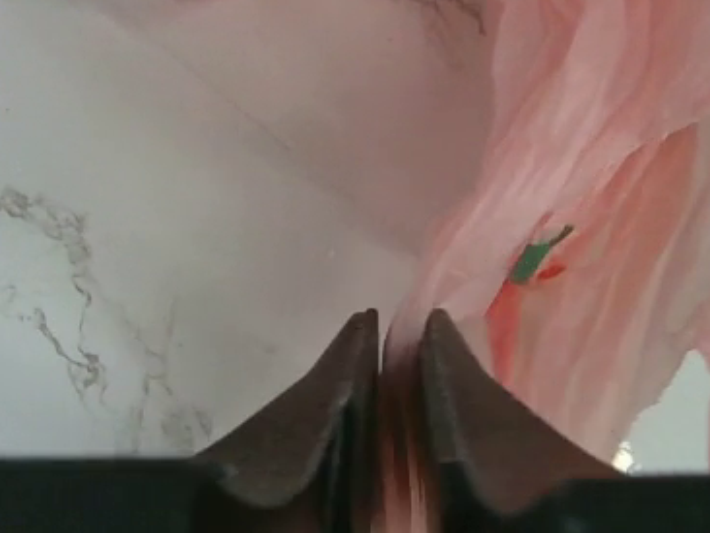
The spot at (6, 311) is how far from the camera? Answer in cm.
Depth: 20.5 cm.
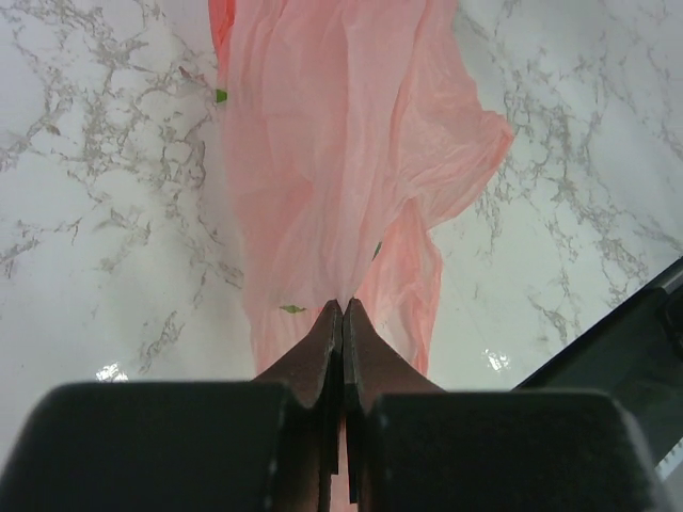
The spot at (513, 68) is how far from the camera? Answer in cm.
Depth: 38.3 cm.
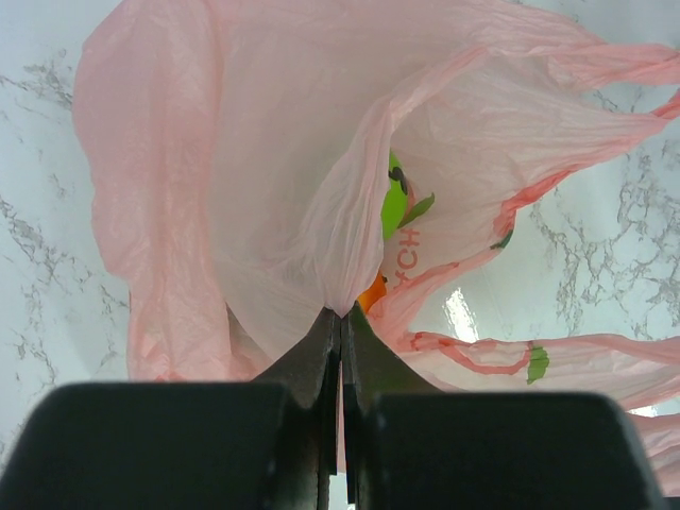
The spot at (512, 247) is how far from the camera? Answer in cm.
Depth: 34.6 cm.
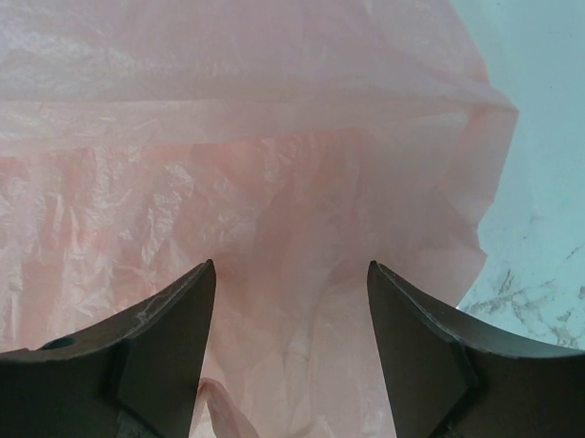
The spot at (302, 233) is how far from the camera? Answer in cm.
Depth: 16.1 cm.
